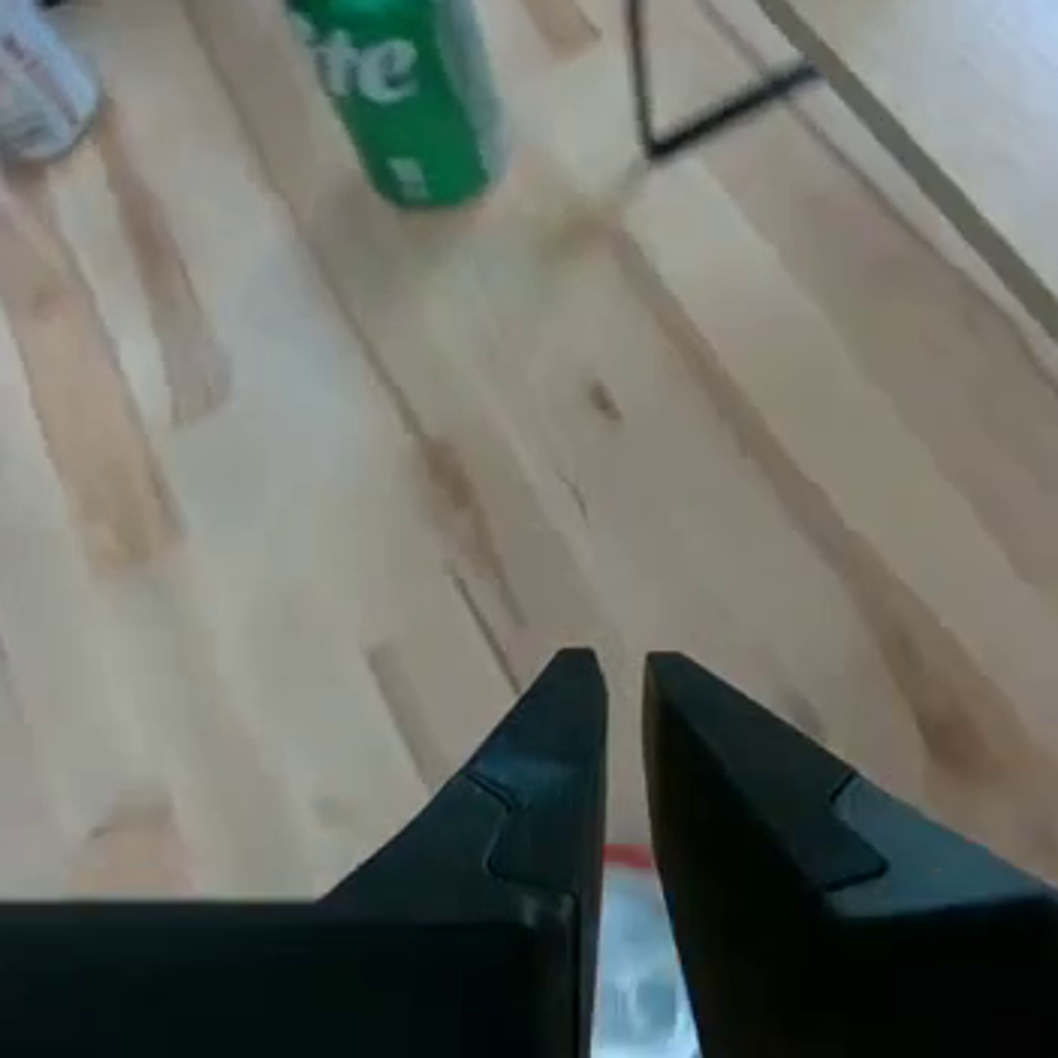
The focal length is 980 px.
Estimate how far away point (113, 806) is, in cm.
36.4
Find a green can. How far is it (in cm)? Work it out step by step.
Position in the image: (396, 49)
Edges: (338, 112), (489, 70)
Span in the image = √((489 − 338)² + (112 − 70)²) = 157 px
True span ≈ 6.0 cm
Depth = focal length × true span / span in the image = 980 × 6.0 / 157 = 37.5 cm
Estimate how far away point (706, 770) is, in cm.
7.8
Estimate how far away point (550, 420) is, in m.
0.389
